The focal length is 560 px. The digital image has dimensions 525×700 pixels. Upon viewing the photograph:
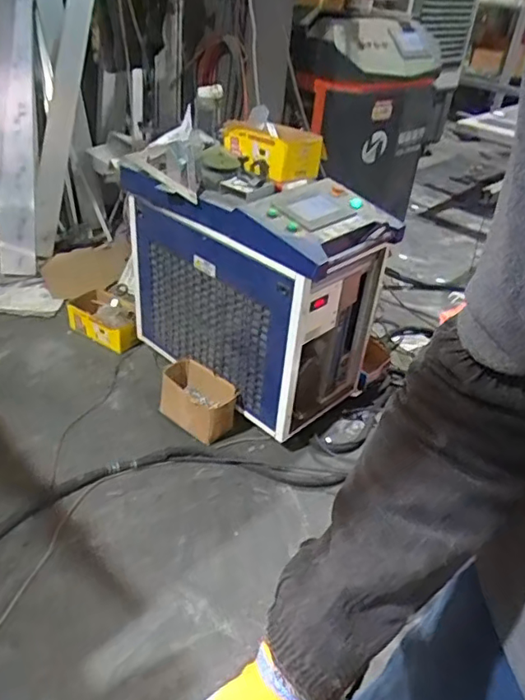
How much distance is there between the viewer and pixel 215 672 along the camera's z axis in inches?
48.55

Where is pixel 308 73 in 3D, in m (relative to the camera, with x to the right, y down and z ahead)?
(0.183, -1.089, 2.217)

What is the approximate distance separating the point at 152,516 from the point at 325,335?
0.704 m

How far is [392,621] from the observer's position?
0.395 metres

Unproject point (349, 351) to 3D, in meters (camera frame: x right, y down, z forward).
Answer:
(0.283, 0.004, 1.832)

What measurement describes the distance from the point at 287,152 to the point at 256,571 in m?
1.174

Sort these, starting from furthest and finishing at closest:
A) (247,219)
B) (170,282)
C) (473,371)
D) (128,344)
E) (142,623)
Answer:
(128,344) > (170,282) > (247,219) > (142,623) > (473,371)

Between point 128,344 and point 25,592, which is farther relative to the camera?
point 128,344

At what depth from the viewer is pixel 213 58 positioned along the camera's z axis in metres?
2.273

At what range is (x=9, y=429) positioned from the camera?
171.8 centimetres

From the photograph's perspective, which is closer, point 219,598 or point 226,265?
point 219,598

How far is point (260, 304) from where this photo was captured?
1.552 metres

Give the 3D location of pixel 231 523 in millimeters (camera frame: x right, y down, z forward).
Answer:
(-84, 469, 1523)

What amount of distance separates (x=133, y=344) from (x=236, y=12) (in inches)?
51.98

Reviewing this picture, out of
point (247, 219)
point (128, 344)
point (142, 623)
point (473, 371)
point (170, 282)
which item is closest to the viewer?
point (473, 371)

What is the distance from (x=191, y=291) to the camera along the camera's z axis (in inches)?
69.45

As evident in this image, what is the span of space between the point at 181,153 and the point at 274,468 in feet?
3.203

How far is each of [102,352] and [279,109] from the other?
1.143m

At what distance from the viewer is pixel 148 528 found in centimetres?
150.1

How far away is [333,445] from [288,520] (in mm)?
347

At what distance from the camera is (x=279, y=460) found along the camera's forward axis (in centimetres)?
171.1

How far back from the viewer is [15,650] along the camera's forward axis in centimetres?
123.0

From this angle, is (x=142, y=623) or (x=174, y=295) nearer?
(x=142, y=623)
